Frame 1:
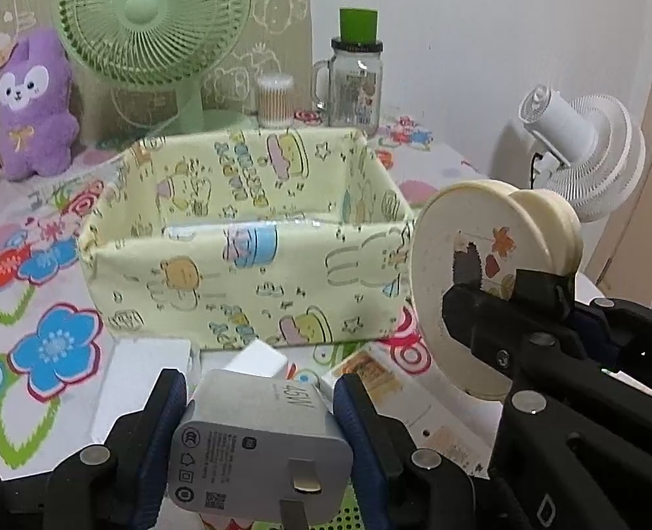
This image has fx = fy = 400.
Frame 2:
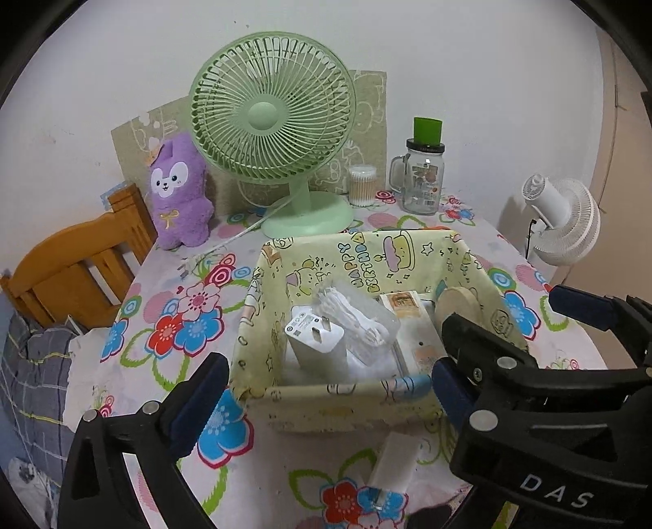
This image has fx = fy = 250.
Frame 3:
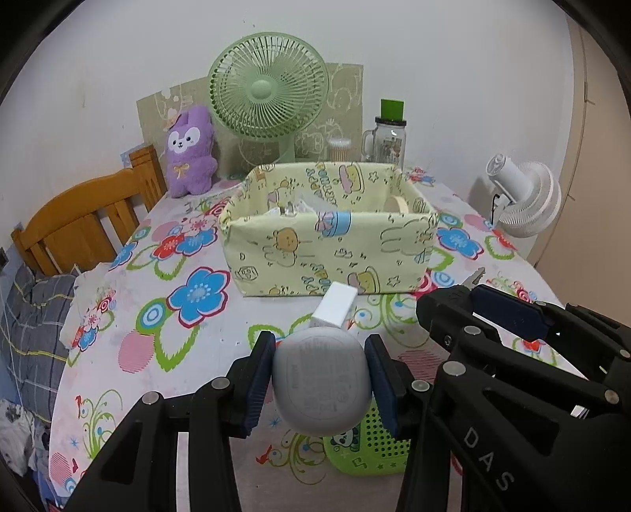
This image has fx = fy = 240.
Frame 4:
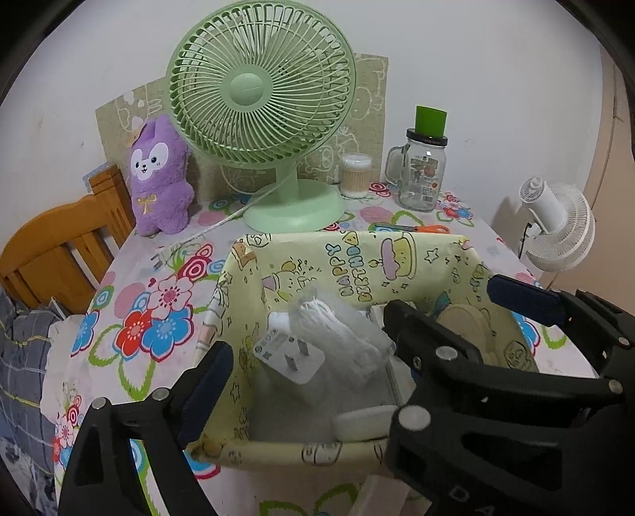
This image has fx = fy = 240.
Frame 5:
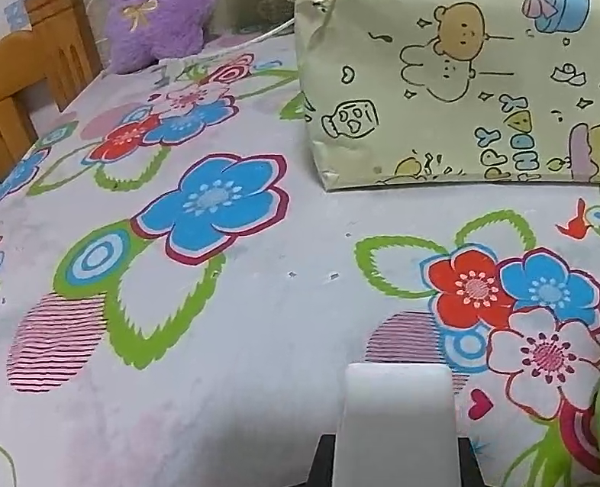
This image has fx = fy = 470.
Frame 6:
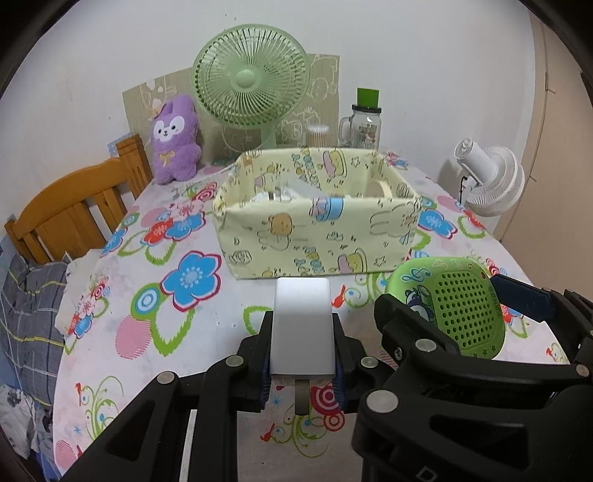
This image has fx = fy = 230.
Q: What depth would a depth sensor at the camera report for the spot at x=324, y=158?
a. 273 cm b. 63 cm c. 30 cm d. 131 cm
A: c
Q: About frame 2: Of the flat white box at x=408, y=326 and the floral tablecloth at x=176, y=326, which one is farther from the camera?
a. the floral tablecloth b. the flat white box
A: a
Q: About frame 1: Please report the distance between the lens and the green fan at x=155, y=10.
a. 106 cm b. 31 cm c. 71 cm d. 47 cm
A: b
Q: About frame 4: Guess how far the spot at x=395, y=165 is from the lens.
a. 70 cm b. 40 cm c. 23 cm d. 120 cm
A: b
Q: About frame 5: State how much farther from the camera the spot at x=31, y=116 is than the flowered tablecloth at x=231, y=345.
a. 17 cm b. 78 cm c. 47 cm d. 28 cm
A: c
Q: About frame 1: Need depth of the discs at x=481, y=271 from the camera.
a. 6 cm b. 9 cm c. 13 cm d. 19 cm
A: c
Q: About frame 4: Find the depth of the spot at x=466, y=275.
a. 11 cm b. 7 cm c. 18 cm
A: c
